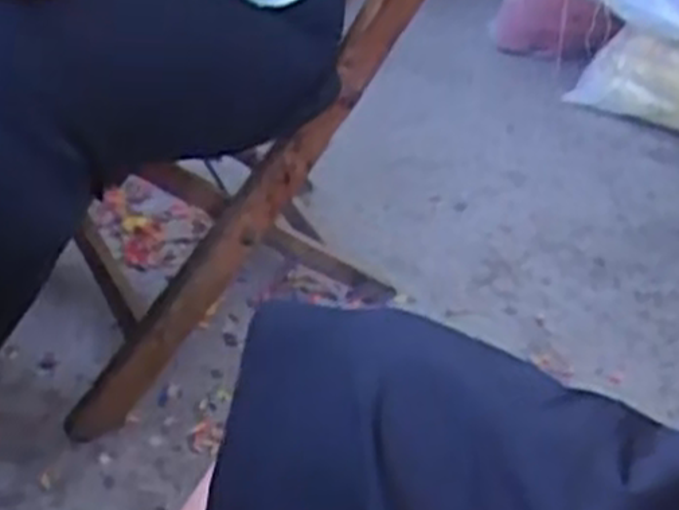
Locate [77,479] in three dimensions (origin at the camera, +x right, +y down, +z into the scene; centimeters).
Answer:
(-27.0, 23.2, 114.7)

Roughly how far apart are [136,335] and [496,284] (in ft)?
1.52

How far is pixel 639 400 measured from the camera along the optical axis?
1225 millimetres

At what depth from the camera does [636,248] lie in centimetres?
141.7

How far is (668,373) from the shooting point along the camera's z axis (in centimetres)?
125.7

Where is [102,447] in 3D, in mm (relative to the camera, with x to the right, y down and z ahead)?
(-251, 204, 1177)

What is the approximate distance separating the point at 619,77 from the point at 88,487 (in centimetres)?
96.5

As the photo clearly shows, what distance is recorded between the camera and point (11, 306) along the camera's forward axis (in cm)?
85.0

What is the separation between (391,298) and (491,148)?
1.098ft

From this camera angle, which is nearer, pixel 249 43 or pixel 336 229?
pixel 249 43

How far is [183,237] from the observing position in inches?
55.90

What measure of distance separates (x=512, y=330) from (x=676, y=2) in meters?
0.54

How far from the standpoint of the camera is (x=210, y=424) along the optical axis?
1194mm

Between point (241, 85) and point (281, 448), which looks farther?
point (241, 85)

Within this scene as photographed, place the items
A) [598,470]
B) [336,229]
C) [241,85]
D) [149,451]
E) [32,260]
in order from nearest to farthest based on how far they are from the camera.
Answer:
[598,470] < [32,260] < [241,85] < [149,451] < [336,229]

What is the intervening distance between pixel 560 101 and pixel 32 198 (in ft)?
3.38

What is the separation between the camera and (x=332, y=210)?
1.43m

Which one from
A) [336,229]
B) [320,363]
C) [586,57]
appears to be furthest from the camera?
[586,57]

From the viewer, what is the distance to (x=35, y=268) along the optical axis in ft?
2.76

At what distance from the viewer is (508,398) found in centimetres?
53.3

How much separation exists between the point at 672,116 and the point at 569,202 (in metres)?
0.24

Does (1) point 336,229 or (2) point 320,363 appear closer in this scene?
(2) point 320,363

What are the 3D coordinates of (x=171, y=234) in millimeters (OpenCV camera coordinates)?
(-218, -27, 1419)
